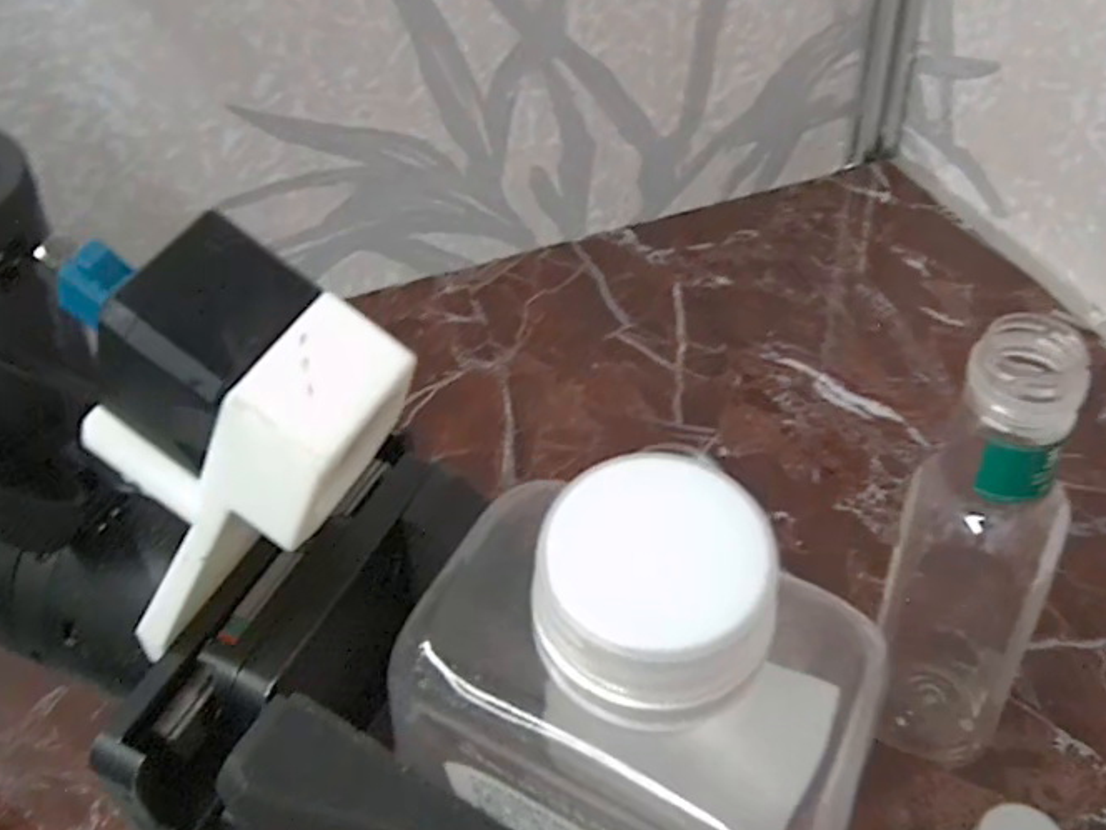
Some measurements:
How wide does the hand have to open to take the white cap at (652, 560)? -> The white cap at (652, 560): about 3.9 centimetres.
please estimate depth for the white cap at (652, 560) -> I'd estimate 17.7 centimetres.
